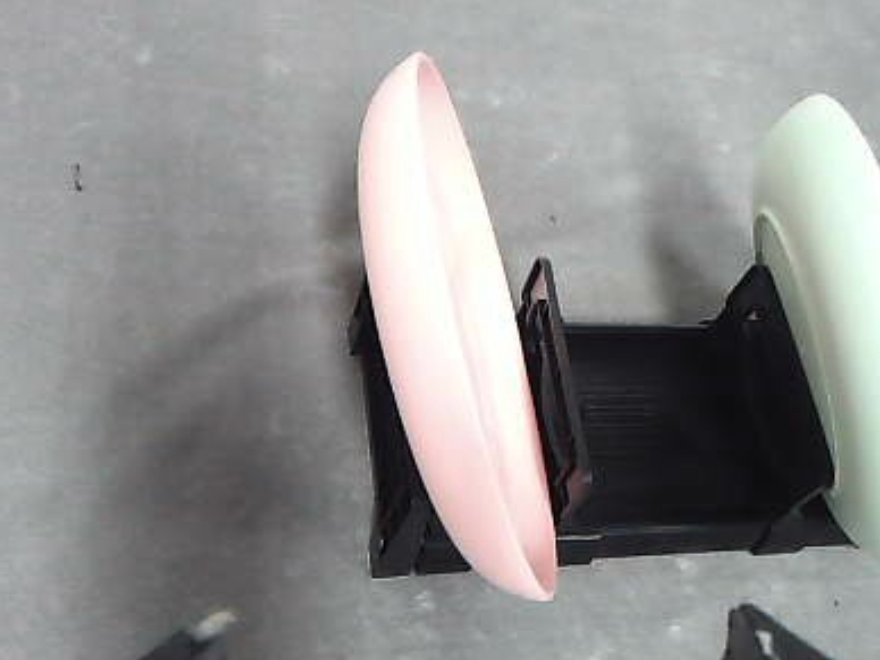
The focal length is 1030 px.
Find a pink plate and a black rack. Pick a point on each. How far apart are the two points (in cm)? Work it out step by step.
Pink plate: pixel (429, 248), depth ≈ 28.8 cm
Black rack: pixel (681, 429), depth ≈ 49.3 cm
Difference in the image plane ≈ 12.5 cm
Depth difference = 49.3 - 28.8 = 20.5 cm
Straight-line distance = √(difference in the image plane² + depth difference²) = √(12.5² + 20.5²) = 24.0 cm
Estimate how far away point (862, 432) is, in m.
0.357
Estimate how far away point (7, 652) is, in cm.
37.8
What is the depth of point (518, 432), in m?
0.394
